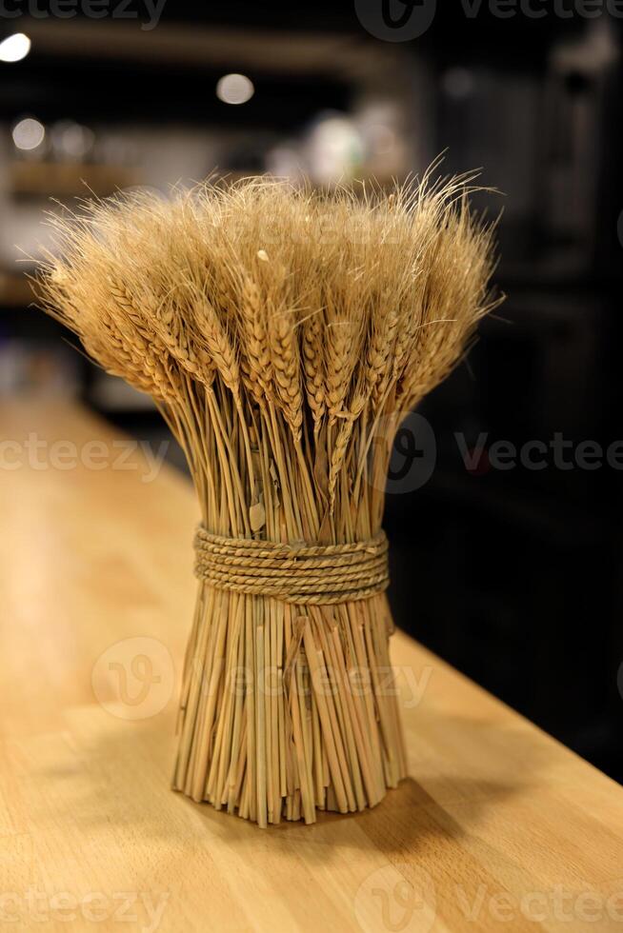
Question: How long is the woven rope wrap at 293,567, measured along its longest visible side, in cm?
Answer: About 10.6 cm

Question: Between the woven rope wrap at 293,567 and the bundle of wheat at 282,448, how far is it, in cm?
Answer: About 6.6 cm

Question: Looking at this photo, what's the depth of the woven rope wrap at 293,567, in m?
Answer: About 0.827 m

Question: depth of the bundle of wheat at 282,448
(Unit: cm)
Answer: About 82.0 cm

